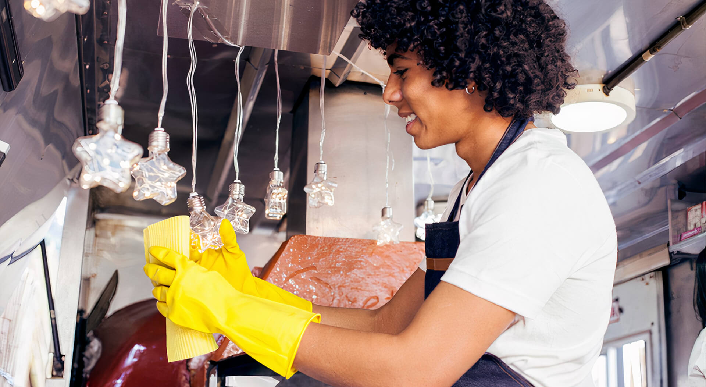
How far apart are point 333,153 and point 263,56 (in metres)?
0.48

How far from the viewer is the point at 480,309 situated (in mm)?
772

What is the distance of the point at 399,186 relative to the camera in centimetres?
234

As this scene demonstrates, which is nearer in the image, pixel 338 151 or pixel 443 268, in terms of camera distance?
pixel 443 268

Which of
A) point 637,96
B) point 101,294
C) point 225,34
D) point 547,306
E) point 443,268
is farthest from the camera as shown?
point 101,294

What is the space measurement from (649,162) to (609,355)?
153 centimetres

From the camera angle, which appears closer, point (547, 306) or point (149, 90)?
point (547, 306)

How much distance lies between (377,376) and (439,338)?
4.1 inches

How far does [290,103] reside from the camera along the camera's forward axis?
2631mm

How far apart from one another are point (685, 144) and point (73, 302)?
10.0 feet

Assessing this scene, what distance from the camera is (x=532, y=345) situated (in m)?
0.88

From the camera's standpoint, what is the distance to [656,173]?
306 centimetres

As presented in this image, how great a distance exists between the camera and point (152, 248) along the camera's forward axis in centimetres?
101

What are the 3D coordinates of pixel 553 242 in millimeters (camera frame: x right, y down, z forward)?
(293, 72, 802)

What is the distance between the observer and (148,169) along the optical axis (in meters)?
1.28

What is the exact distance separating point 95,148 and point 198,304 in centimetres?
44

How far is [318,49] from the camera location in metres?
1.70

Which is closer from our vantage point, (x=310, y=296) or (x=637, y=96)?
(x=310, y=296)

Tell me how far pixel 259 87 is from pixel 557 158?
1.80 m

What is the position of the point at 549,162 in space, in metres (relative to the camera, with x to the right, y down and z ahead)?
(0.31, -0.05, 0.87)

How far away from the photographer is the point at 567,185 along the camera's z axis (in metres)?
0.85

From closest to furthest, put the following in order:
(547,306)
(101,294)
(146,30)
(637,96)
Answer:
(547,306), (146,30), (637,96), (101,294)

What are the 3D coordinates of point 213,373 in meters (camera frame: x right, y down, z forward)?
(-0.56, 0.72, 2.18)
